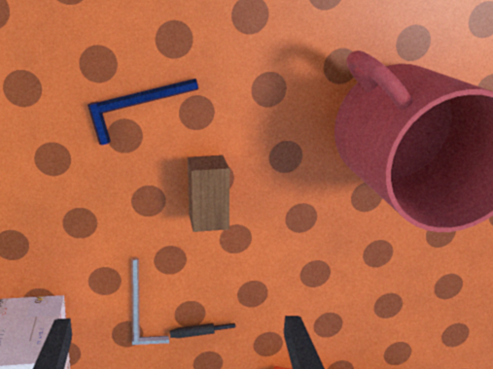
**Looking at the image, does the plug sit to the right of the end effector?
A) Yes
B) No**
A

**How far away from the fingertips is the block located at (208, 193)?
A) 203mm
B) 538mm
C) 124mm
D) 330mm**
A

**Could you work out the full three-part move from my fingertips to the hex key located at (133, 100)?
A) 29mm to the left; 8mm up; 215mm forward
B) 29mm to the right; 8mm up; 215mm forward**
A

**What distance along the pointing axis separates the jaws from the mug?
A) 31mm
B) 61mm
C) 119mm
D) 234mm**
D

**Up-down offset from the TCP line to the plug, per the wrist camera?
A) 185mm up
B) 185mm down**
B

